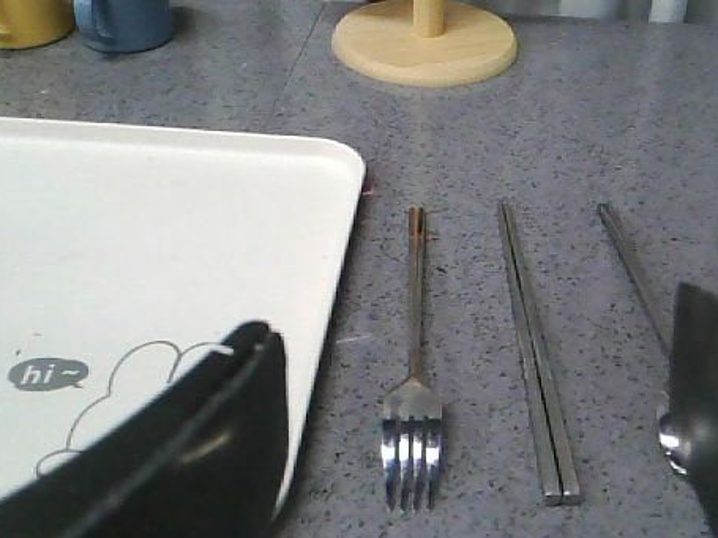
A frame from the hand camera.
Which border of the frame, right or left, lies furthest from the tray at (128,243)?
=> Right
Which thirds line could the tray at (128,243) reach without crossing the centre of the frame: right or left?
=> Left
